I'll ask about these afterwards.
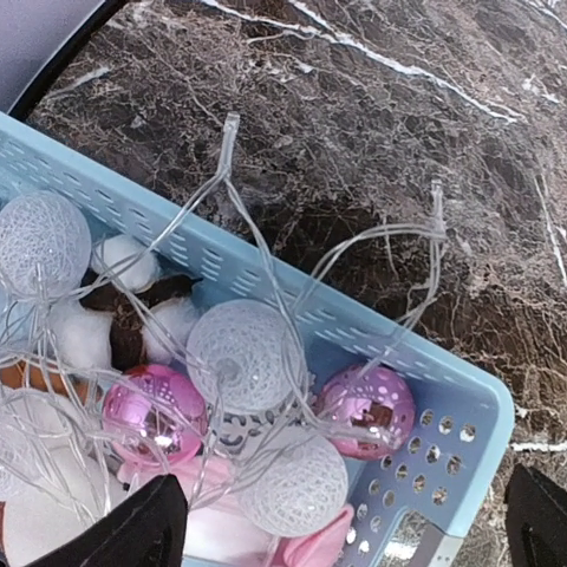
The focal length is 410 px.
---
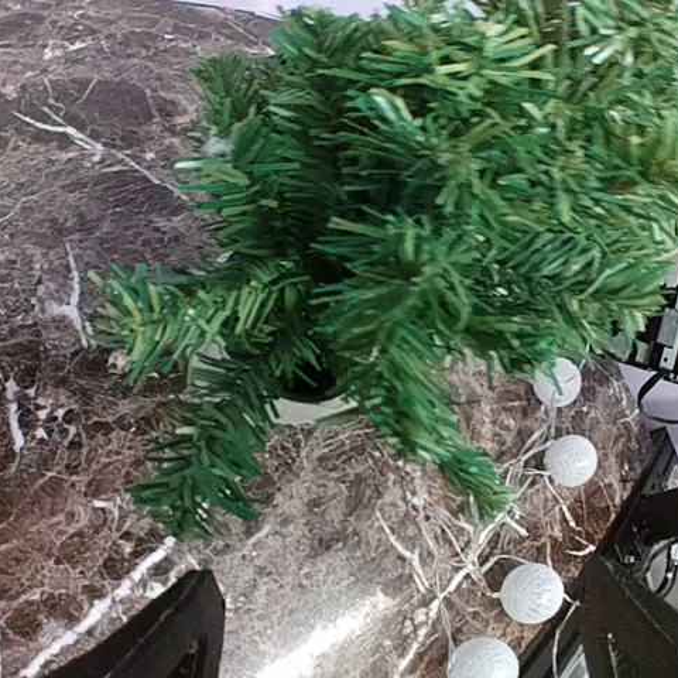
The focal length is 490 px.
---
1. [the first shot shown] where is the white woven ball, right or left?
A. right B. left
B
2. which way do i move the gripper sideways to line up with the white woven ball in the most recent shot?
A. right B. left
A
